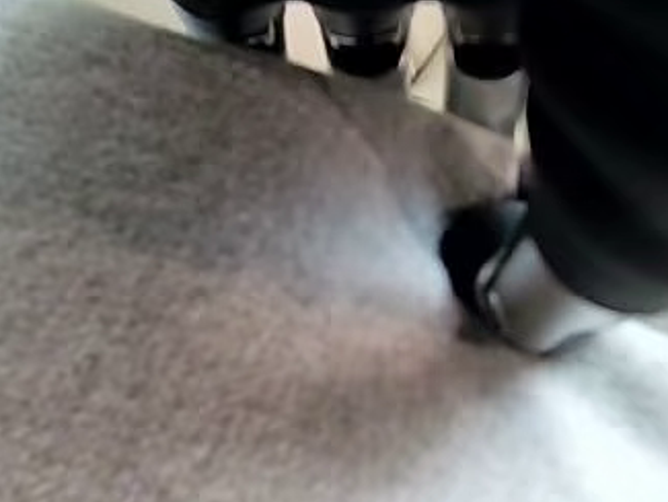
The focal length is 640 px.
Need depth of the surface at (270,87) from the camera. Write numbers in words. Twelve centimetres
How far from the surface at (270,87) is the surface at (459,441)? Write numbers in words. Seven centimetres
How far into the scene is the surface at (136,249), counting from the camera? Write numbers in words. Eleven centimetres
Determine whether the surface at (52,161) is positioned farther from the camera than the surface at (120,476). Yes
Give an estimate of the distance between the surface at (120,476) and the surface at (264,334). Write numbers in words. Three centimetres
